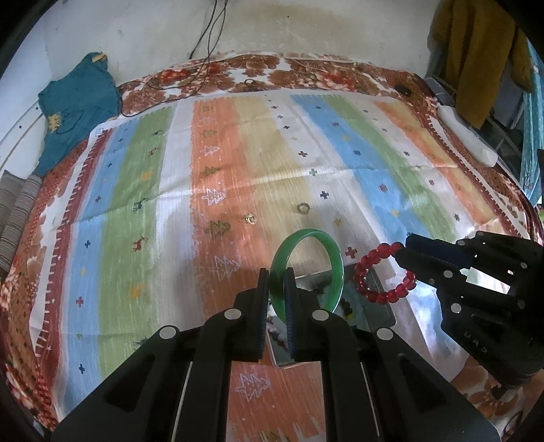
Q: So how far away from us is pixel (137, 344) in this picture?
A: 4.3 centimeters
B: 9.3 centimeters
C: 20.1 centimeters
A: C: 20.1 centimeters
Q: So how far away from us is pixel (385, 128) in this picture?
A: 55.4 centimeters
B: 29.3 centimeters
A: A: 55.4 centimeters
Q: So how far away from us is the shiny metal tray at (371, 316) in this picture?
A: 23.6 centimeters
B: 13.9 centimeters
A: A: 23.6 centimeters
Q: So how far away from us is the floral bedspread at (306, 68) in this picture?
A: 70.3 centimeters
B: 151.8 centimeters
A: A: 70.3 centimeters
Q: So how far away from us is the striped cloth at (237, 153) in this picture?
A: 20.3 centimeters
B: 60.0 centimeters
C: 41.8 centimeters
D: 29.1 centimeters
A: C: 41.8 centimeters
Q: So how far away from us is pixel (308, 338) in this picture?
A: 6.9 centimeters
B: 3.9 centimeters
A: A: 6.9 centimeters
Q: In this picture, how far from the camera is pixel (172, 317)?
A: 23.2 centimeters
B: 12.9 centimeters
A: A: 23.2 centimeters
